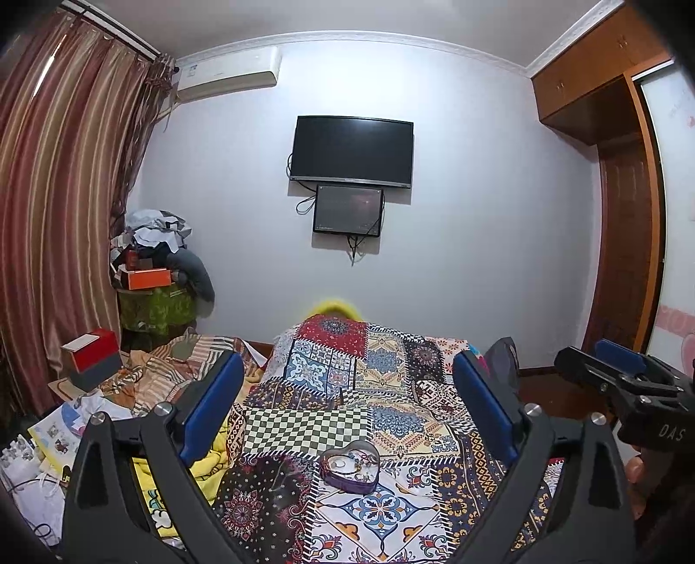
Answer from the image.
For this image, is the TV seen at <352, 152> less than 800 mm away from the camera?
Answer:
no
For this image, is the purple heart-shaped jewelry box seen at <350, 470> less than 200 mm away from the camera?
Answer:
no
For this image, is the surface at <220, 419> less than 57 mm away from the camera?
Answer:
no
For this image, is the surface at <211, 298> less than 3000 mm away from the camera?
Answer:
yes
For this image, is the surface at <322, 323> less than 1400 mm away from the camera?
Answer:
yes
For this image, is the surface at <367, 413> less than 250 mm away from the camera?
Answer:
no
